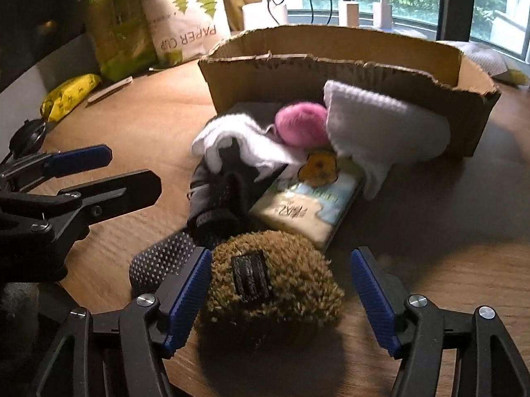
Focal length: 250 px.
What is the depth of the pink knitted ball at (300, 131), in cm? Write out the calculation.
True size ≈ 3.1 cm
Edge pixels: (299, 102), (302, 149)
Size in the image = √((302 − 299)² + (149 − 102)²) = 47 px
Depth = focal length × true size / size in the image = 250 × 3.1 / 47 = 16.5 cm
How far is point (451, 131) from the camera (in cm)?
16.5
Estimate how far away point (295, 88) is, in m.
0.194
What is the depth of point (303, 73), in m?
0.179
